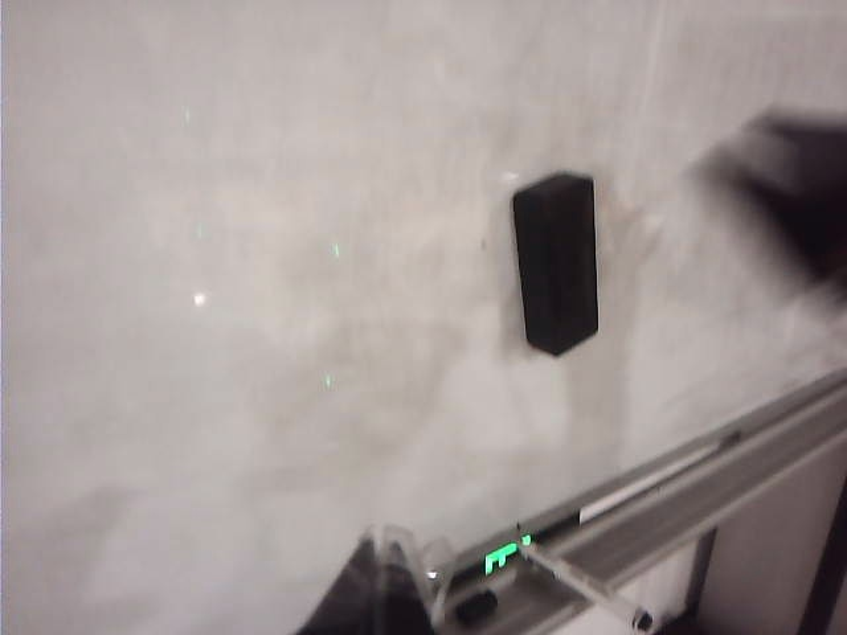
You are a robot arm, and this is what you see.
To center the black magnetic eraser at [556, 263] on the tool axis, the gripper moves 0.09 metres right and 0.09 metres down.
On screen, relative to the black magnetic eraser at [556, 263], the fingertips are lower.
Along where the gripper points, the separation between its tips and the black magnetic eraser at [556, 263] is 0.32 metres.
